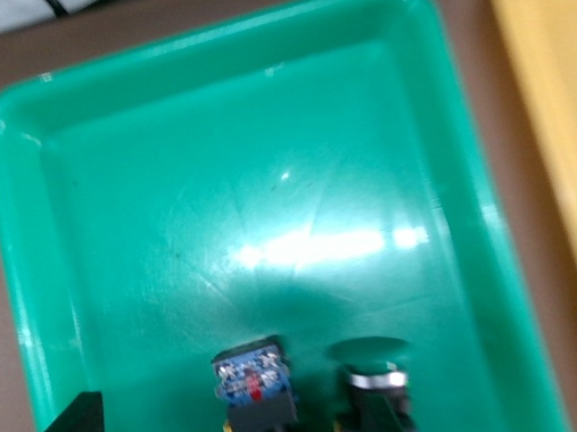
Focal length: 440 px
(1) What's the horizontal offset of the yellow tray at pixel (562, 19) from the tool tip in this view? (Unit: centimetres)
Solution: 17.6 centimetres to the right or so.
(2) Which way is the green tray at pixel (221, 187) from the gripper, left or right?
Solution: The green tray at pixel (221, 187)? left.
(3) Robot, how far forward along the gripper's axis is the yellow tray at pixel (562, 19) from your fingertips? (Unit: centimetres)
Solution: 9.7 centimetres forward.
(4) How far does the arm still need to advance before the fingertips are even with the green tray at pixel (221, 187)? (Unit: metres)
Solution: About 0.097 metres.
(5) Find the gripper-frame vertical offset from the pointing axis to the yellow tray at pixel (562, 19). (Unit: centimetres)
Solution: Move 17.5 centimetres up.
